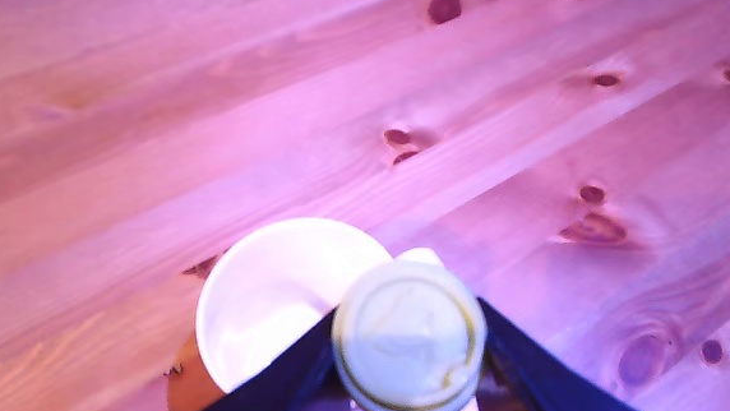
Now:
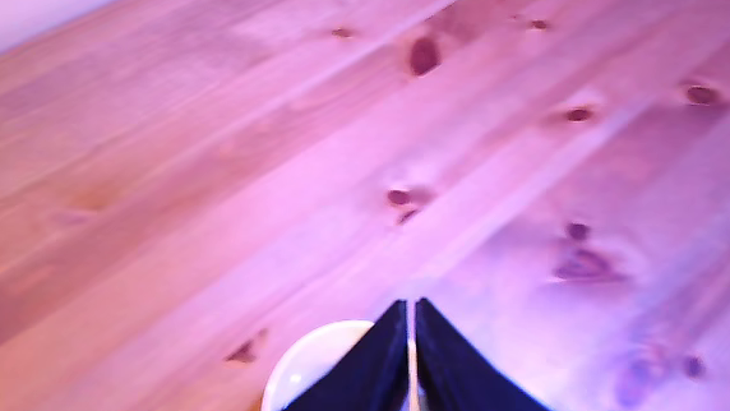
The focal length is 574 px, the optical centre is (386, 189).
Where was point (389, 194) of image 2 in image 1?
[388, 133]
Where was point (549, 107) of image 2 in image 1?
[574, 70]
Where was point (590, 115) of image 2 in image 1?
[618, 82]
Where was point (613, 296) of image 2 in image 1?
[625, 264]
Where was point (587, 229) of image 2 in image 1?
[604, 193]
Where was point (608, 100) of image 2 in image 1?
[639, 70]
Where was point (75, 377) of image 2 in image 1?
[15, 269]
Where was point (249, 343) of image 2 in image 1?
[211, 260]
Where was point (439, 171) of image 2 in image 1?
[446, 117]
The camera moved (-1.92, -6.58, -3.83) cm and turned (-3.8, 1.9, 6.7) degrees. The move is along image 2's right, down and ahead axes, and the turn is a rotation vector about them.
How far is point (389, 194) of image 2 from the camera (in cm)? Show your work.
In image 1: (388, 133)
Lens distortion: small
Without the rotation = (388, 133) rotated by (3.8, -1.9, -6.7) degrees = (360, 96)
Shift in y = 96 - 194 = -98 px
Pixels from centre = 96 - 189 = -93 px
Depth = (focal length * move down - pixels from centre * move ahead) / shift = (574 * (-6.58) - (-93) * (-3.83)) / (-98) = (-3776.92 - 356.19) / (-98) = -4133.11 / (-98) = 42.2 cm
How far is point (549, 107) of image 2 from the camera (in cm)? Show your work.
In image 1: (574, 70)
Lens distortion: small
Without the rotation = (574, 70) rotated by (3.8, -1.9, -6.7) degrees = (539, 11)
Shift in y = 11 - 107 = -96 px
Pixels from centre = 11 - 189 = -178 px
Depth = (focal length * move down - pixels from centre * move ahead) / shift = (574 * (-6.58) - (-178) * (-3.83)) / (-96) = (-3776.92 - 681.74) / (-96) = -4458.66 / (-96) = 46.4 cm
